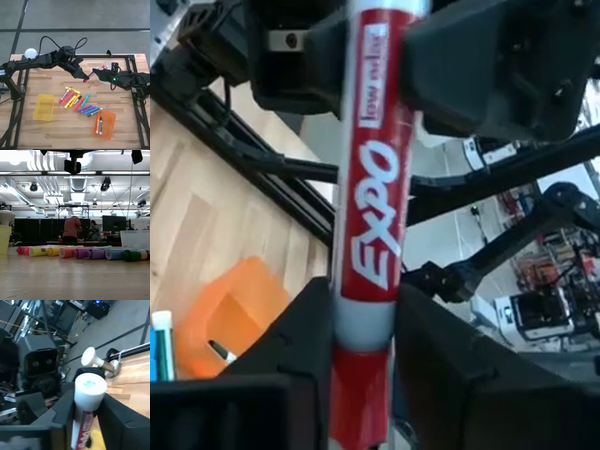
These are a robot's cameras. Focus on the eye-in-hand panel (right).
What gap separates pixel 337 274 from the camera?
0.307ft

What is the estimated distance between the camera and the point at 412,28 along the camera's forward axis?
3.38 inches

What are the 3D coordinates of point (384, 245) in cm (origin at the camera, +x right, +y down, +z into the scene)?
(0.2, 0.5, 9.1)

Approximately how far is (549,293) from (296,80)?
4935 millimetres

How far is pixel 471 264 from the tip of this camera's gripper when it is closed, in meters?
0.759

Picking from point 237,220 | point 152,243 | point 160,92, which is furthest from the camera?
point 237,220

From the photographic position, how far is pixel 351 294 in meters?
0.092

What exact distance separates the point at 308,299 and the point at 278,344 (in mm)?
22

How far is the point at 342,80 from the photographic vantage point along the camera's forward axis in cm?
9.6

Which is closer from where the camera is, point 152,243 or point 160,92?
point 152,243

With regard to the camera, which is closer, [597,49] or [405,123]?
[405,123]

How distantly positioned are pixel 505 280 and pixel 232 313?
5426mm

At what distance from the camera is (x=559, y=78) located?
13.0 centimetres

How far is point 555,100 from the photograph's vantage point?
133 millimetres

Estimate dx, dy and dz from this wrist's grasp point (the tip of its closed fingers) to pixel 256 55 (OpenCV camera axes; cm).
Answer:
(-5.1, -9.5, 6.6)

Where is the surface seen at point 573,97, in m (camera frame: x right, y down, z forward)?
(0.061, -0.040, 0.134)

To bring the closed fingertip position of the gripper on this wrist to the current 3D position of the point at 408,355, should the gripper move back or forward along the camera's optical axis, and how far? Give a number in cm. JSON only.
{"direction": "back", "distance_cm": 2.4}

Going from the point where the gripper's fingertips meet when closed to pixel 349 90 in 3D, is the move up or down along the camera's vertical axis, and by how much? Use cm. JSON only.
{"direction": "up", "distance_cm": 5.0}

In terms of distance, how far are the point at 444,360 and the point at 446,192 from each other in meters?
0.551

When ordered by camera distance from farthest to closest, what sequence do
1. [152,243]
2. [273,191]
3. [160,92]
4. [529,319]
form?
[529,319] → [273,191] → [160,92] → [152,243]

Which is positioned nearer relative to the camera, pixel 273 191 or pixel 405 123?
pixel 405 123

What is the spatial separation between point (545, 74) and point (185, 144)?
469 mm

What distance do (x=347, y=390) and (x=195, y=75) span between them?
0.477 meters

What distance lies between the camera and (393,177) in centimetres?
9.0

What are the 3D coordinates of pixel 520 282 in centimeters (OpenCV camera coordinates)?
(187.6, 76.1, 549.3)

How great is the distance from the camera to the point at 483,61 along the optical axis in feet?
0.348

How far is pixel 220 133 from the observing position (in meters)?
0.526
